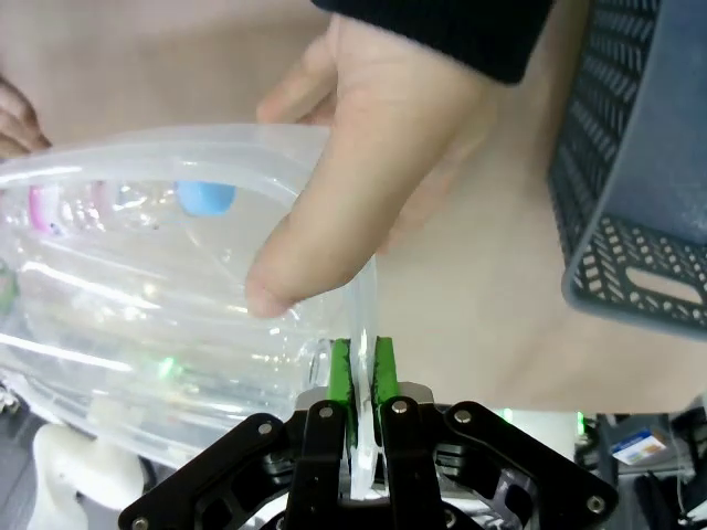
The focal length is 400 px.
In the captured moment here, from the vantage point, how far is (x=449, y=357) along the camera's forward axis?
0.447m

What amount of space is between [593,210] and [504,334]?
253mm

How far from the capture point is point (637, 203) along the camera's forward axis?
0.278 meters

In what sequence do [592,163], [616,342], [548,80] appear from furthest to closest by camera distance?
[616,342] → [548,80] → [592,163]

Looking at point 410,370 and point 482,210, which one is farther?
point 410,370

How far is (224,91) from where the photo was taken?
297 mm

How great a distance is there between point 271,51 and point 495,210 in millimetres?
221

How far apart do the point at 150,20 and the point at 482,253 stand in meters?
0.359

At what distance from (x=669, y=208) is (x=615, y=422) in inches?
64.63

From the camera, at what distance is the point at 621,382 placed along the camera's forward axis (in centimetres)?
42.0

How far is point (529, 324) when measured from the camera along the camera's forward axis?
1.277 feet

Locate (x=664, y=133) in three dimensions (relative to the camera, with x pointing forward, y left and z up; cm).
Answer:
(23.4, -24.5, 11.1)

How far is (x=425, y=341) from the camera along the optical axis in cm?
43.8

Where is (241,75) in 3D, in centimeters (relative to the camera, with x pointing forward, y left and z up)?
(28.6, 9.0, 15.9)

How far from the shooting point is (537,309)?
0.375 m

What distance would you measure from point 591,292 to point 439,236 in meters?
0.153

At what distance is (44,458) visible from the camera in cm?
55.7

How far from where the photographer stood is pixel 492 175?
29.9 centimetres

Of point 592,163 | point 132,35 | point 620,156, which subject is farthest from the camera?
point 132,35

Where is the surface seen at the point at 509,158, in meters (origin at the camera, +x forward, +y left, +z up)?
(0.286, -0.121, 0.089)

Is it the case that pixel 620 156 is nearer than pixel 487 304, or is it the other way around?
pixel 620 156

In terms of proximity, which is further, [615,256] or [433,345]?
[433,345]

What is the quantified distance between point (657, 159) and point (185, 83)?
40.0 cm
